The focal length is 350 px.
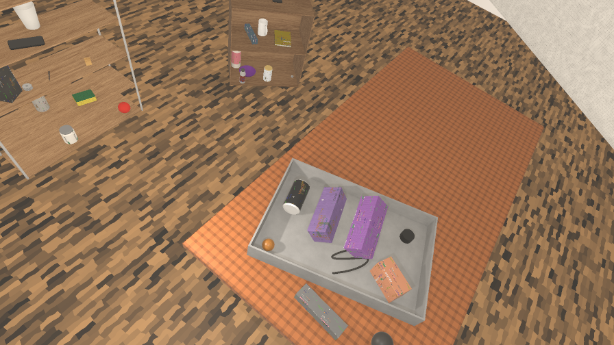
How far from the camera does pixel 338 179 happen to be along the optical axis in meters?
1.345

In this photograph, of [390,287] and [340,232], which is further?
[340,232]

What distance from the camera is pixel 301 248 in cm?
122.2

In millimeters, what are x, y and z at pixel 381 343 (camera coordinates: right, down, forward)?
(220, 506, 1032)

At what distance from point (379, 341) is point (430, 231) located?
48.1 cm

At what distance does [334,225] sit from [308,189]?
17.4 centimetres

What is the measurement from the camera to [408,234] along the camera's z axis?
1310 millimetres

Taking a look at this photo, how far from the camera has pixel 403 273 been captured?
124.3 cm

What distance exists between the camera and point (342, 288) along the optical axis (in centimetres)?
111.2

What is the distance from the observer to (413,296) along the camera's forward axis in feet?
3.936

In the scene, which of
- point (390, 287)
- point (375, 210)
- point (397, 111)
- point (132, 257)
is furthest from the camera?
point (132, 257)

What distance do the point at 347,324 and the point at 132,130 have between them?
1.971 m

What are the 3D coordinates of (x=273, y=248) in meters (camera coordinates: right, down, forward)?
(-0.115, 0.261, 1.202)

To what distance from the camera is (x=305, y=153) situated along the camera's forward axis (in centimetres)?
147.8

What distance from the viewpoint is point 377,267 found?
3.842ft

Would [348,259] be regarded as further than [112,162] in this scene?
No

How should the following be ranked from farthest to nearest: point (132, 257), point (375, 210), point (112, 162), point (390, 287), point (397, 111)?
point (112, 162) > point (132, 257) > point (397, 111) > point (375, 210) > point (390, 287)

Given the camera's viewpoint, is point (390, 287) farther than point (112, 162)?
No

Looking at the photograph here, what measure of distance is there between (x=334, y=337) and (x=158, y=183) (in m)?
1.545

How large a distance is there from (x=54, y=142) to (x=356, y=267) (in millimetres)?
2057

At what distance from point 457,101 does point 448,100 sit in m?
0.055

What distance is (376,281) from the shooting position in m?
1.201

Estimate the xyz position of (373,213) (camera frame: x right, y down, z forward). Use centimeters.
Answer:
(23.2, 14.2, 121.3)
